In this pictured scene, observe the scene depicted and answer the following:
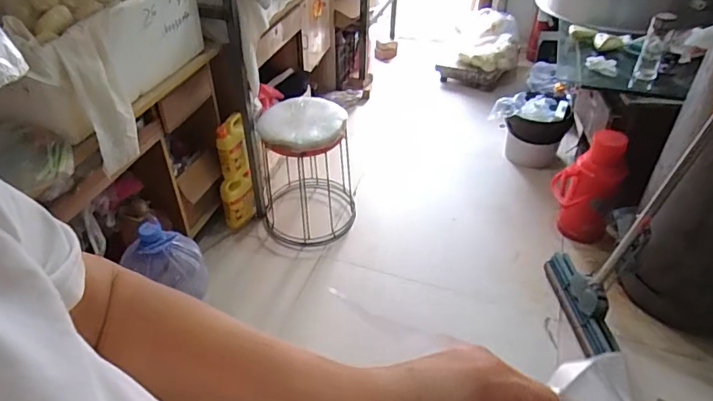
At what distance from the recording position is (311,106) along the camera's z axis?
5.432 feet

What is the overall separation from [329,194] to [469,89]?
1045 millimetres

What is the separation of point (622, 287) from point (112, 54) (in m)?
1.534

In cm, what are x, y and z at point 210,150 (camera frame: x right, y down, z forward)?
(-49.7, -17.1, 165.6)

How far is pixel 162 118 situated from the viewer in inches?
56.13

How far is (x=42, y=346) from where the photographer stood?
18.3 cm

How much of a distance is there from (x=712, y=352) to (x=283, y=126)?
1409mm

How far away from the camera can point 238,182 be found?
176.8cm

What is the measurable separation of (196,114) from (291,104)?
0.319 meters

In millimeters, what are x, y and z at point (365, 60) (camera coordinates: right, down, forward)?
(41, -705, 2499)

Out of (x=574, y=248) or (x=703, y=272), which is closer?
(x=703, y=272)

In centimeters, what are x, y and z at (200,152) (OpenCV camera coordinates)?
(-53.0, -16.2, 165.7)

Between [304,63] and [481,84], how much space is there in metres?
0.966

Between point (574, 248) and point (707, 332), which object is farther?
point (574, 248)

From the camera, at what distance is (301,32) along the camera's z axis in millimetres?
2038

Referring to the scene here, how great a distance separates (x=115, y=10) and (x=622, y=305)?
1592mm

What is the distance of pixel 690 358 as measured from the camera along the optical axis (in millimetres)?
1530

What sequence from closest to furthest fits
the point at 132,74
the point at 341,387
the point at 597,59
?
the point at 341,387 → the point at 132,74 → the point at 597,59

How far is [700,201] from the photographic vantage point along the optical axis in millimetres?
1360

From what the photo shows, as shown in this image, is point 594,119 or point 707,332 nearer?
point 707,332

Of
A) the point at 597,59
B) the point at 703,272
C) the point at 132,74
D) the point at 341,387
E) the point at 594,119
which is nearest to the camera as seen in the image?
the point at 341,387

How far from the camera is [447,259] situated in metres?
1.899

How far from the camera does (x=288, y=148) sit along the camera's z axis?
1.537 metres
